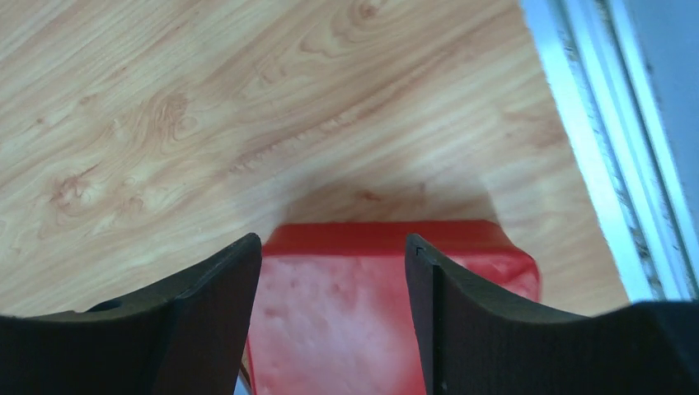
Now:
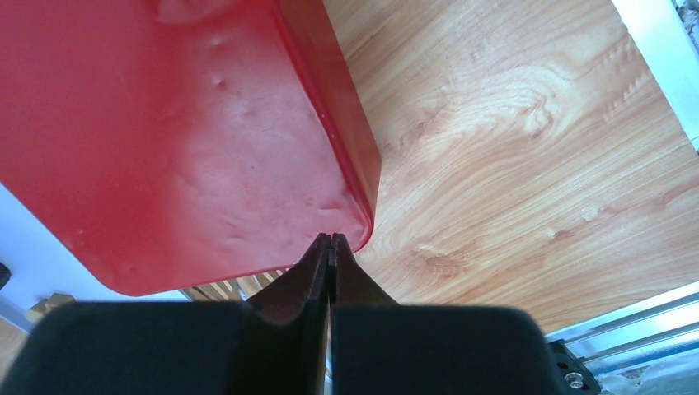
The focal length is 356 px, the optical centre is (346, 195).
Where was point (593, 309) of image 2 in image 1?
out of view
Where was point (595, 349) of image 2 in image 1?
out of view
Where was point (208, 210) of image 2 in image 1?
out of view
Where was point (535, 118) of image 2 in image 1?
out of view
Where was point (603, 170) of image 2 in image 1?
out of view
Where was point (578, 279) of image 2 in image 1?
out of view
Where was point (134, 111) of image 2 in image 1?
out of view
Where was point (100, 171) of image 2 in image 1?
out of view
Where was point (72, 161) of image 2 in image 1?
out of view
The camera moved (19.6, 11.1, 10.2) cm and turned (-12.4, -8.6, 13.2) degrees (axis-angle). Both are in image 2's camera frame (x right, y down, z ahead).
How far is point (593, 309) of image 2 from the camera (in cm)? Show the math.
In image 1: out of view, so can't triangulate
Estimated depth ≈ 25.9 cm
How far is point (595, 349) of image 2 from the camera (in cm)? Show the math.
In image 1: out of view, so can't triangulate
Estimated depth ≈ 28.3 cm
